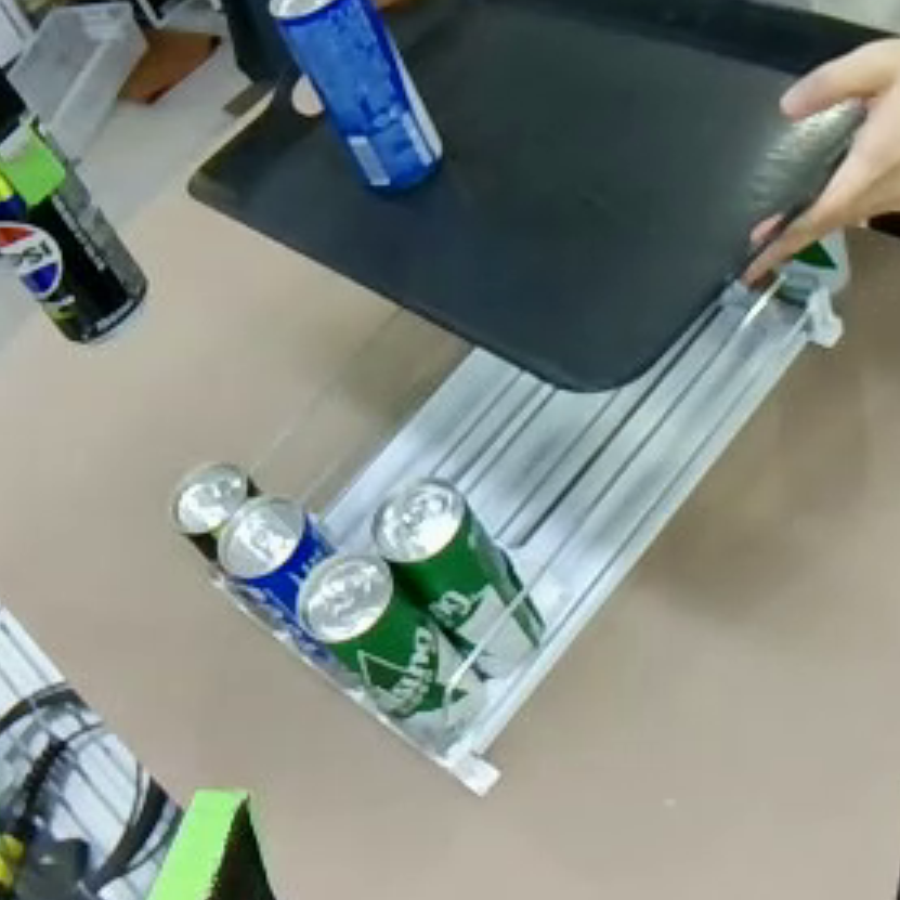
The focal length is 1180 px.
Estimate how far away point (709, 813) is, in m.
0.594
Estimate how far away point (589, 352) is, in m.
0.562
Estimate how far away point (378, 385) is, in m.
0.857
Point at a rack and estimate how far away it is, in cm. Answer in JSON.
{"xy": [570, 475], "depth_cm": 75.1}
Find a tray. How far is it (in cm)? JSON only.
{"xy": [622, 147], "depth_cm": 65.9}
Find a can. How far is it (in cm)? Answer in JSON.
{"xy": [333, 27], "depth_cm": 60.8}
